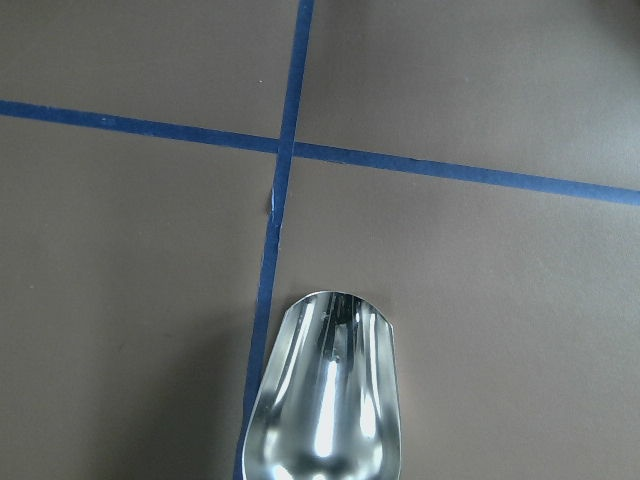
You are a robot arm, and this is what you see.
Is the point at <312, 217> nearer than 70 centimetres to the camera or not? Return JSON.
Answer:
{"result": true}
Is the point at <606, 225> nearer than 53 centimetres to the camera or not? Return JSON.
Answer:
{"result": true}
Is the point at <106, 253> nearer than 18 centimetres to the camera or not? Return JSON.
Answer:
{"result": false}
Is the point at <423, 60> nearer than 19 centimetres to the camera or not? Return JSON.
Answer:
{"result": false}
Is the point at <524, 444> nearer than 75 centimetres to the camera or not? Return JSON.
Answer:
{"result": true}
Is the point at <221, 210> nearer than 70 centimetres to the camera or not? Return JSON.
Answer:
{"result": true}
